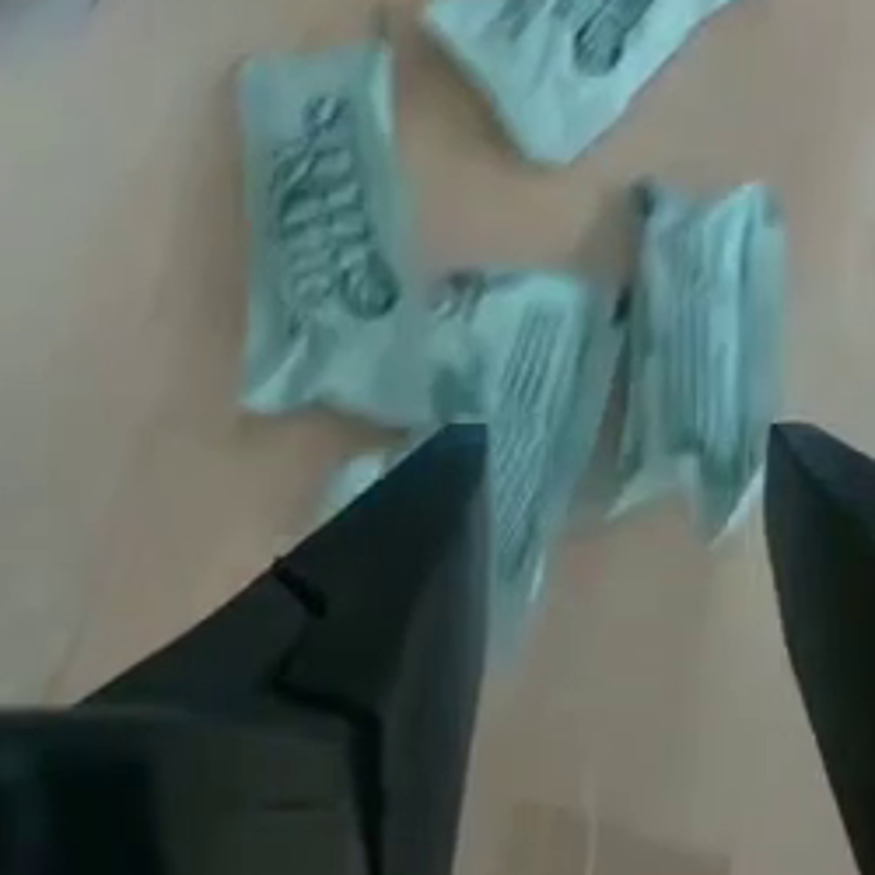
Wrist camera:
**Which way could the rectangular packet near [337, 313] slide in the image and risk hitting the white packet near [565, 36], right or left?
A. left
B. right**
B.

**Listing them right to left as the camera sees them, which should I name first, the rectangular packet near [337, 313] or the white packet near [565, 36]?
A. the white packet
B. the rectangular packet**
A.

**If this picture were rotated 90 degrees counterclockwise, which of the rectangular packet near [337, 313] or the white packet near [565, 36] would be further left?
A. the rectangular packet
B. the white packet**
B.

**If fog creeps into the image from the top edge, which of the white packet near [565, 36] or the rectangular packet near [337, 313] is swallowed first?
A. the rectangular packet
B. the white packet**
B.

